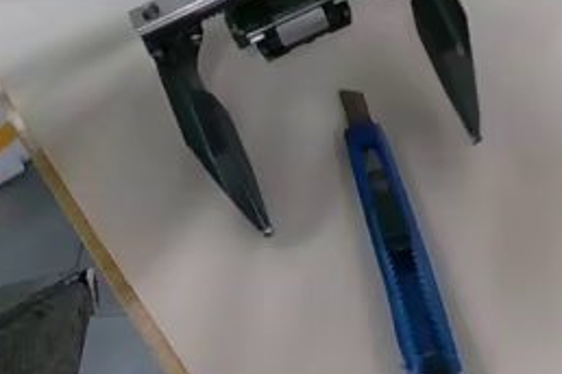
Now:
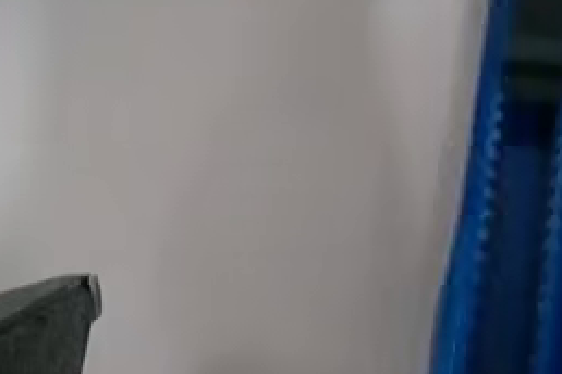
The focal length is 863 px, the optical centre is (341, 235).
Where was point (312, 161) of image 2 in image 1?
[490, 327]
